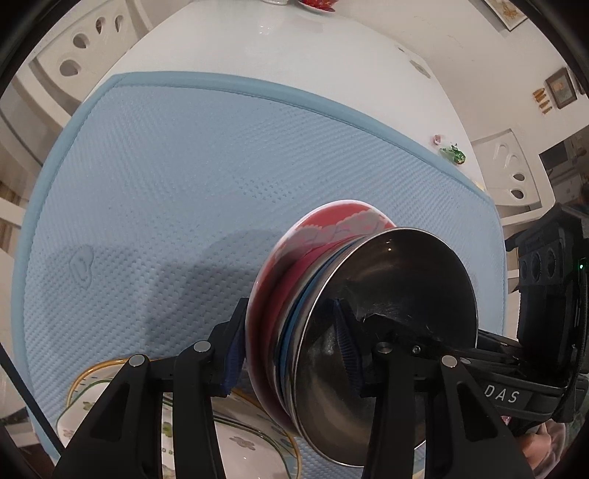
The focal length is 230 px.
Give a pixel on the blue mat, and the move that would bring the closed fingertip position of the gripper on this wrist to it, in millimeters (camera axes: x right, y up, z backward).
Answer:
[184,184], offset (-80, 80, -22)

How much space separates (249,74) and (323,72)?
110 mm

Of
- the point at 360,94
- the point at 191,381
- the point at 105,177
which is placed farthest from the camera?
the point at 360,94

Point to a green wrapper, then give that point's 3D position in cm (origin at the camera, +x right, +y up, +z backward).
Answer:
[455, 154], at (28.2, 15.7, -29.4)

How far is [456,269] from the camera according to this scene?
0.366 ft

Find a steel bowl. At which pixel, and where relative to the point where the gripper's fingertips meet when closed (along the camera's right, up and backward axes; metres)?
[405,280], offset (0.070, 0.013, 0.005)

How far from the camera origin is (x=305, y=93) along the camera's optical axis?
20.7 centimetres

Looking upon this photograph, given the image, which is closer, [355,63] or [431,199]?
[431,199]

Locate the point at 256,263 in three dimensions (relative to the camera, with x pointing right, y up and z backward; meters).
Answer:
(-0.025, -0.013, -0.157)

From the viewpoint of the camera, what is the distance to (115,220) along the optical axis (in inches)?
5.13

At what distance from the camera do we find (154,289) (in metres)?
0.132

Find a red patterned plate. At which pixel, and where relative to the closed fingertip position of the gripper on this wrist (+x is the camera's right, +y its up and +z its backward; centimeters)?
(331, 225), offset (2.0, 4.5, 1.7)

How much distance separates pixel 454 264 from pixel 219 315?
15.4cm

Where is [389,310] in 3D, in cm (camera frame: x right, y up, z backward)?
(6.4, -4.3, -13.5)

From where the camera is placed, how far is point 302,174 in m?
0.185

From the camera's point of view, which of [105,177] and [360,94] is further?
[360,94]

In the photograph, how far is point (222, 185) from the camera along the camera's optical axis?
0.162 m

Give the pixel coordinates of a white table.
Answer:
[295, 48]

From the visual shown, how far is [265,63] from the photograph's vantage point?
0.219 meters

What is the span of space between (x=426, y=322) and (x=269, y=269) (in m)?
0.112

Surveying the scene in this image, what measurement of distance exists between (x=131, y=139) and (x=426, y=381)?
0.248m

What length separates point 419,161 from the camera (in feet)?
0.799
